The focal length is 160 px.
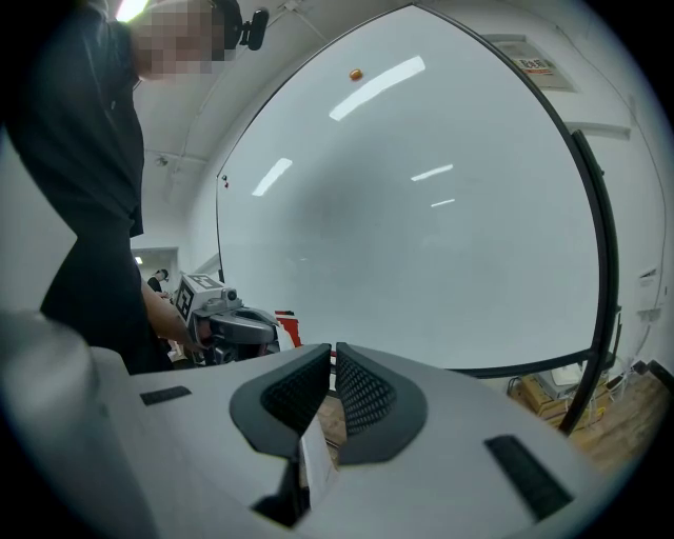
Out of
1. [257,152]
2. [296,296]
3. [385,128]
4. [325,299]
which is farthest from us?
[257,152]

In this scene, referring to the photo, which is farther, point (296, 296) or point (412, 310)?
point (296, 296)

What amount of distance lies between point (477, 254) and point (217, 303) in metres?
0.394

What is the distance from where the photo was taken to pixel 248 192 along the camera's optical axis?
0.504m

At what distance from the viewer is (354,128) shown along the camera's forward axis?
0.823 feet

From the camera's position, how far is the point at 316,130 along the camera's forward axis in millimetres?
301

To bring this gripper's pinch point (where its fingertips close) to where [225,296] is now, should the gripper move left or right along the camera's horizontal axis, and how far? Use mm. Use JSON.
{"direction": "left", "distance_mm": 187}

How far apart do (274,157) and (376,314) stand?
49.9cm

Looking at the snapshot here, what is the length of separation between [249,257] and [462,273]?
1.981 ft

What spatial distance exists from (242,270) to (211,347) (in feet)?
1.426

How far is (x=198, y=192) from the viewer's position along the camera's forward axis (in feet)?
6.804

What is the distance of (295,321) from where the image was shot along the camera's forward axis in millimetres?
410

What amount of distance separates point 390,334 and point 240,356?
0.863 feet

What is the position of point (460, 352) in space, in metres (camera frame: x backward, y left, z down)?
(-0.196, -0.191, 0.133)

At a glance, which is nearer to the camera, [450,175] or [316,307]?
[450,175]

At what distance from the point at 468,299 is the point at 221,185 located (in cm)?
107.9

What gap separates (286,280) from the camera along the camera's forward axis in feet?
1.345

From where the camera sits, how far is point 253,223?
0.491 m

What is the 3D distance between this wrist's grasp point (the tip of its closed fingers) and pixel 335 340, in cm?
25.4

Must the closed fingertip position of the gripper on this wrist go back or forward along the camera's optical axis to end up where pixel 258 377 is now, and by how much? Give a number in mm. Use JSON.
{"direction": "back", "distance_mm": 51}

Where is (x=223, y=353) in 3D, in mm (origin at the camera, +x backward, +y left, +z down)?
(-203, 182, 137)

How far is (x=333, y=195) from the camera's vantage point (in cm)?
29.7

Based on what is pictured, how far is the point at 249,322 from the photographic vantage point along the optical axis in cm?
19.8

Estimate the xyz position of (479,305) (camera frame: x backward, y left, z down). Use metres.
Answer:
(-0.179, -0.200, 0.055)

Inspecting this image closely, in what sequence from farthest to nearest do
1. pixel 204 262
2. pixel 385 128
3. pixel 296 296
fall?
pixel 204 262
pixel 296 296
pixel 385 128

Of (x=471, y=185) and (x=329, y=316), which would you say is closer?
(x=471, y=185)

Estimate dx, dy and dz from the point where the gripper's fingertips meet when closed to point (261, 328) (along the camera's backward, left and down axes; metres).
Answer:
(-0.085, 0.095, 0.029)
